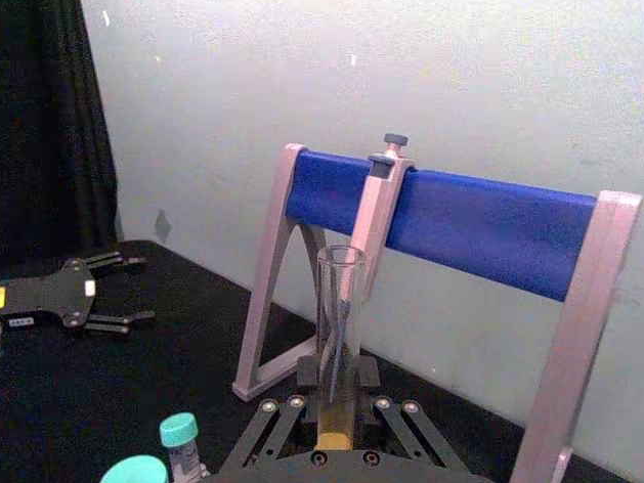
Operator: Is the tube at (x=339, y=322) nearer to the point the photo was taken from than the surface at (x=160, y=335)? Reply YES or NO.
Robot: YES
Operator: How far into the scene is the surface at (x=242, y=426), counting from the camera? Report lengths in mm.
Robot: It's about 409 mm away.
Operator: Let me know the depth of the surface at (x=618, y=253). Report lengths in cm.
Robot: About 23.1 cm from the camera.
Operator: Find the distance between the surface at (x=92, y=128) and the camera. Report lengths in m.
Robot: Around 0.895 m.
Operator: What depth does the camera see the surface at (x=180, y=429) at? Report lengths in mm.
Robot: It's 243 mm away.
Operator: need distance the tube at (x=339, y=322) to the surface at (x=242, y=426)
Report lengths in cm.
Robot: About 33.4 cm, straight-line.
